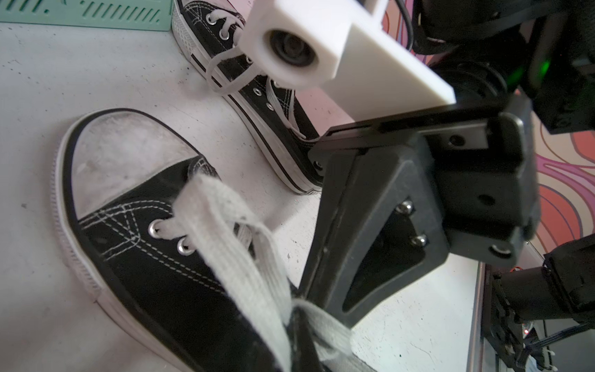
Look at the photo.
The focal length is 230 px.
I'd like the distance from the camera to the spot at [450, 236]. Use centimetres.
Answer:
Maybe 12.2 centimetres.
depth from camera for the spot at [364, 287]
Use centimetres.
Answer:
It's roughly 11.1 centimetres from the lens.
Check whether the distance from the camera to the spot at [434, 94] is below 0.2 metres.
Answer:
Yes.
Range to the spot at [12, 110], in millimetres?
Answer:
The spot at [12, 110] sits about 132 millimetres away.
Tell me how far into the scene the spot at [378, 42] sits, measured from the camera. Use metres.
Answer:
It's 0.087 metres away.
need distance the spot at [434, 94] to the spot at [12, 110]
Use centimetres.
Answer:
About 23.3 centimetres.
